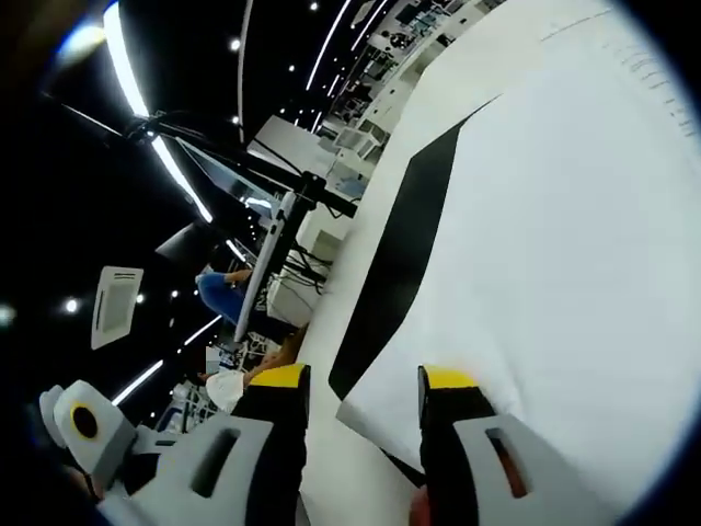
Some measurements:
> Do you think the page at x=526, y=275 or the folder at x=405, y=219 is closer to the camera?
the page
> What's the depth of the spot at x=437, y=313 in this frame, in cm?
13.4 centimetres
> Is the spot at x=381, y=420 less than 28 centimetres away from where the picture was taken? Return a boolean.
true
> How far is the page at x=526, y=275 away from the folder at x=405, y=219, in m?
0.166 metres
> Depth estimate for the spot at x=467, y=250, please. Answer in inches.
5.3 inches
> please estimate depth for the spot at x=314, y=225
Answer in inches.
74.3 inches
